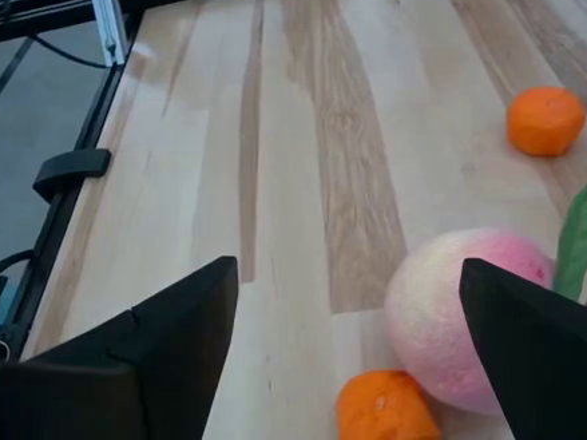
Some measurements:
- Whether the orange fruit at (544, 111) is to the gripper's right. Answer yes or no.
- Yes.
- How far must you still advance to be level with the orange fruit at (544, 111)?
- Something like 16.1 centimetres.
